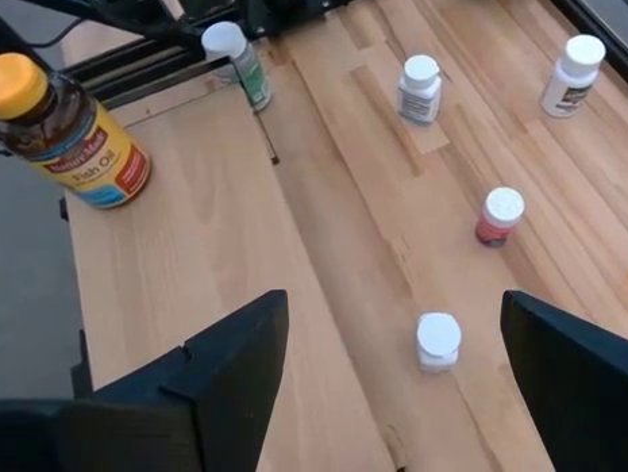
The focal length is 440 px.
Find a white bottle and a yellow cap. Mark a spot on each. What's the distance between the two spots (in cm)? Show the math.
White bottle: pixel (576, 68), depth ~ 49.8 cm
Yellow cap: pixel (8, 80), depth ~ 29.6 cm
Difference in the image plane ~ 49.5 cm
Depth difference = 49.8 - 29.6 = 20.2 cm
Straight-line distance = sqrt(difference in the image plane**2 + depth difference**2) = sqrt(49.5**2 + 20.2**2) = 53.5 cm
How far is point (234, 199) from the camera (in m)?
0.40
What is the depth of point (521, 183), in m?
0.54
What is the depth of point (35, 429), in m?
0.04
